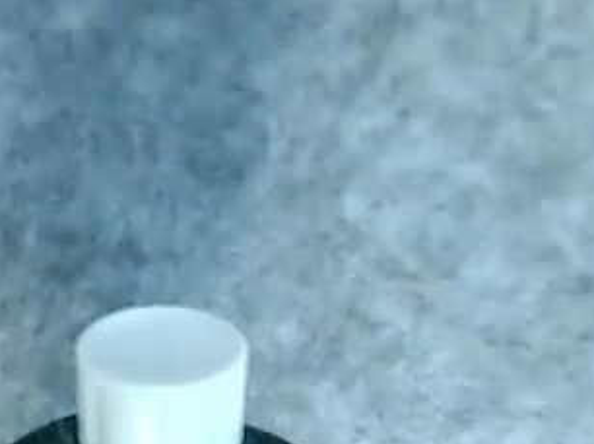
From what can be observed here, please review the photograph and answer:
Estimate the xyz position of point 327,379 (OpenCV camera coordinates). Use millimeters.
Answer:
(5, 25, 141)

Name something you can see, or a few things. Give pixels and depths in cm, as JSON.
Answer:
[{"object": "green-and-white stick", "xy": [162, 394], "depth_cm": 9.9}]

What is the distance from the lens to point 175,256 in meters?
0.126

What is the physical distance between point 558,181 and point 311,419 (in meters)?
0.055

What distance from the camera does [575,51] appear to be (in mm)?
111

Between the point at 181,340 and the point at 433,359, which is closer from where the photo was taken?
the point at 181,340

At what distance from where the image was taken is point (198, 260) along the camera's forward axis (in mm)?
126

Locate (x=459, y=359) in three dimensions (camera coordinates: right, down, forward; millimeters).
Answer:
(25, 22, 139)

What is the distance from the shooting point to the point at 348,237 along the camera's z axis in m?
0.125

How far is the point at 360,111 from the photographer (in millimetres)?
114

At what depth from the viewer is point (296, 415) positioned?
5.71 inches

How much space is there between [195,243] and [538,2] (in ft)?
0.176

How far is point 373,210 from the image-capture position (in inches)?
4.83

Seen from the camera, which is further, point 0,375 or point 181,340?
point 0,375

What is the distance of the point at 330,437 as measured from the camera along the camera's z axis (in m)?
0.148

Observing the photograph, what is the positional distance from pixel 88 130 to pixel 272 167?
25 mm
